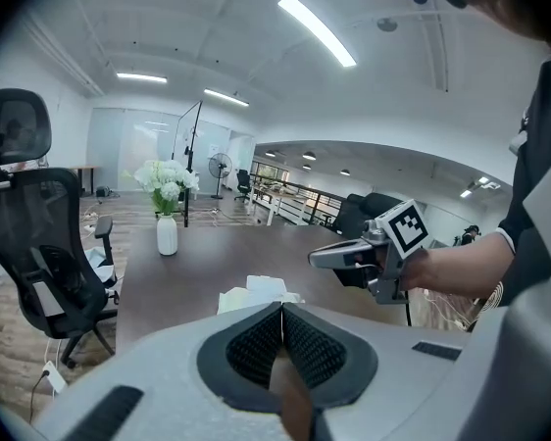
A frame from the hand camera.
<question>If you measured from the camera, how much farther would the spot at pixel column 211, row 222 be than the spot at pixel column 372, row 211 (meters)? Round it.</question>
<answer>1.8</answer>
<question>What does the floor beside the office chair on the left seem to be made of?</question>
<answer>Wood or wood-look planks</answer>
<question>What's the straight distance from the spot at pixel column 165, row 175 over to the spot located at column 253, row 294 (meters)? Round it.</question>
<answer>0.3</answer>
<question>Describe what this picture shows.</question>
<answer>A wide-angle view of an office with a brown table holding a vase of flowers, a black mesh chair on the left, and a person's arm on the right with a gripper device bearing a black and white square marker.</answer>
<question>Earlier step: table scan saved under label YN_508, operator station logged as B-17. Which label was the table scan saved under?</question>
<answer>The table scan was saved under label YN_508.</answer>
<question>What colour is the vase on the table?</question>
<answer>The vase is white.</answer>
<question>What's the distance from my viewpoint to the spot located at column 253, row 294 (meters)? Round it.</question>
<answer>0.3</answer>
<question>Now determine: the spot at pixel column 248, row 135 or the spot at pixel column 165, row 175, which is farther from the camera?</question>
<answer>spot at pixel column 248, row 135</answer>
